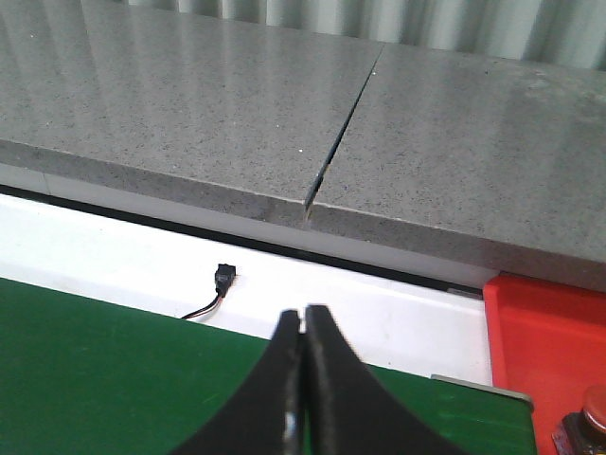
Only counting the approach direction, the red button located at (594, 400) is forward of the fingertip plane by 193 mm.
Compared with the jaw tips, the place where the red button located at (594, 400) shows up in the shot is lower.
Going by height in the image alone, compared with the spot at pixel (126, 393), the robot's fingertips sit higher.
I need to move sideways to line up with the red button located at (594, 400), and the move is 222 mm right.
